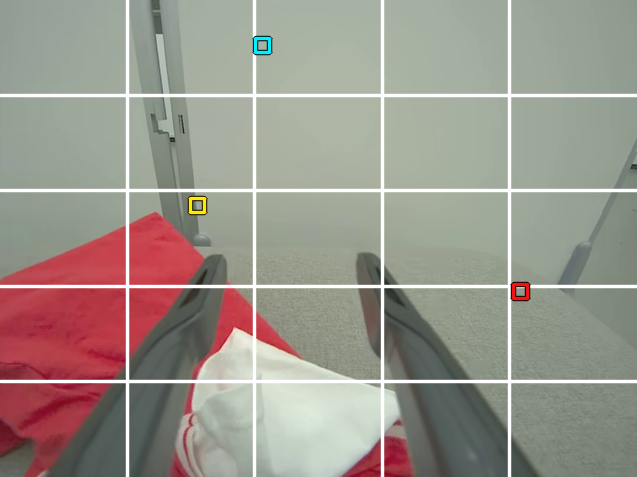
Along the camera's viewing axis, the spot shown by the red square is 41.9 centimetres out.
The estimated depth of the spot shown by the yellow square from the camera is 70.8 centimetres.
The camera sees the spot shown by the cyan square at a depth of 58.6 centimetres.
